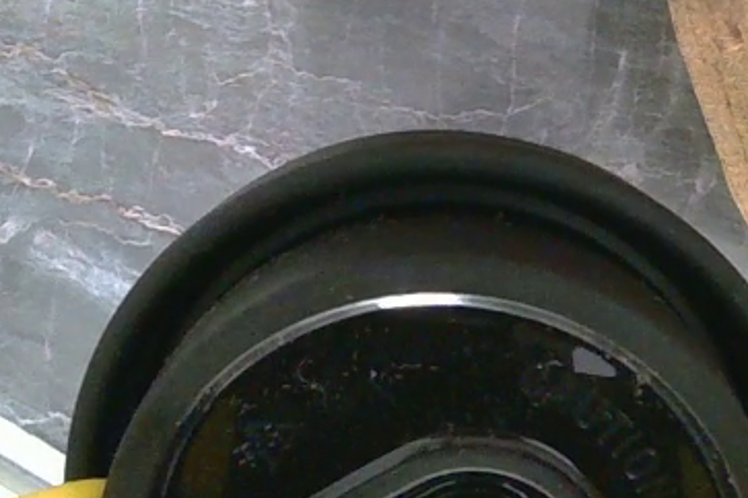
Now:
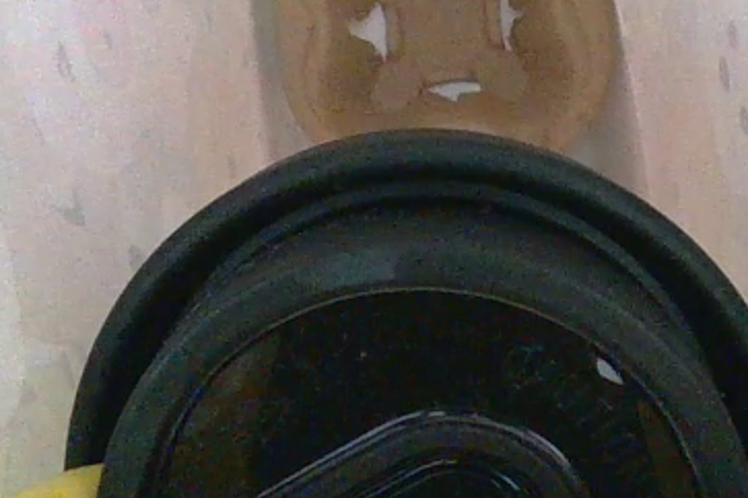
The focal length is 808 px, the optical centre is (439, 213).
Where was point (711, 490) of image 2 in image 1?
on the gripper
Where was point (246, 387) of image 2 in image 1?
on the gripper
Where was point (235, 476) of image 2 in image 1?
on the gripper
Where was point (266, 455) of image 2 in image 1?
on the gripper
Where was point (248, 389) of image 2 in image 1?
on the gripper
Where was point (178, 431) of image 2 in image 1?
on the gripper
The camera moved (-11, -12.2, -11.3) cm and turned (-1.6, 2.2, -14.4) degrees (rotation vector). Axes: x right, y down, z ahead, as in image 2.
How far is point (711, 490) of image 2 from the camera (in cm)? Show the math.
Same point in image 1: it moves with the camera, so can't triangulate
Estimated depth ≈ 7.7 cm
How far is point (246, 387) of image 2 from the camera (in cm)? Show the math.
Same point in image 1: it moves with the camera, so can't triangulate
Estimated depth ≈ 7.9 cm
